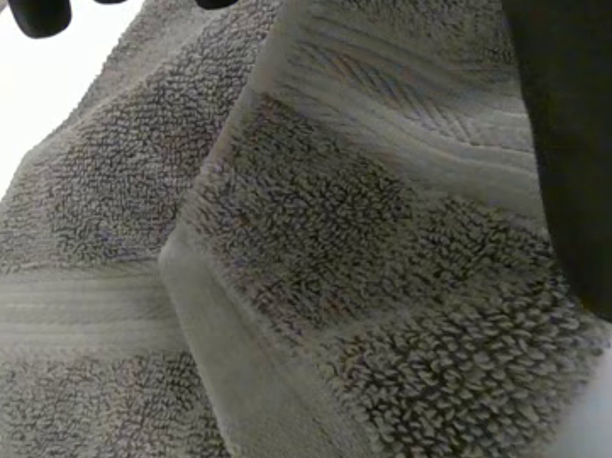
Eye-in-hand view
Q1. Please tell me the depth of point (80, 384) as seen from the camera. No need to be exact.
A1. about 0.20 meters

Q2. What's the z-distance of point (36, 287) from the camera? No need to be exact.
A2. about 0.23 meters

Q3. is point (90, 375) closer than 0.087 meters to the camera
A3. nope

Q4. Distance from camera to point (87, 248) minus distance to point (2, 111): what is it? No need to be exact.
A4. about -0.27 meters

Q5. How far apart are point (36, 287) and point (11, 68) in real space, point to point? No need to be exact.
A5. about 0.37 meters

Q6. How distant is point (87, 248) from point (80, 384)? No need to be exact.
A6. about 0.05 meters

